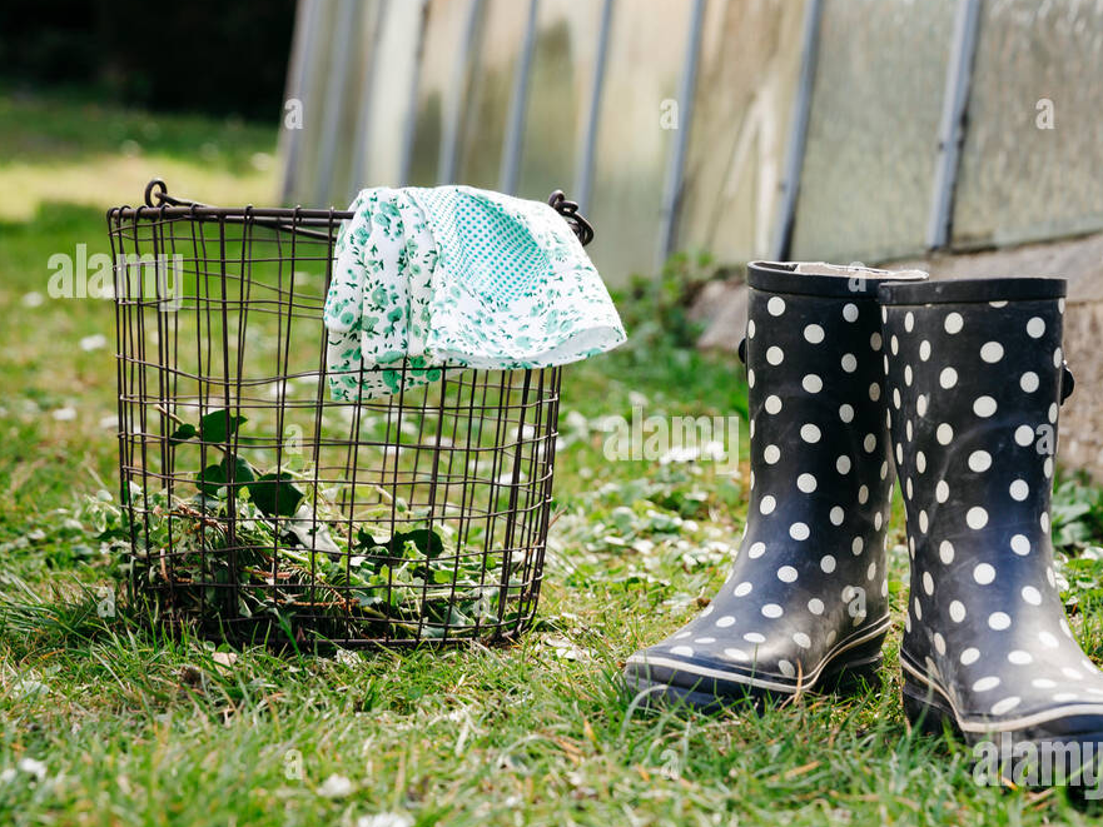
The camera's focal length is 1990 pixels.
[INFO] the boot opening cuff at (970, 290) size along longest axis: 0.12 m
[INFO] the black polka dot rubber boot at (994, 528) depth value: 1.26 m
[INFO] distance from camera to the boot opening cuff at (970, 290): 1.25 m
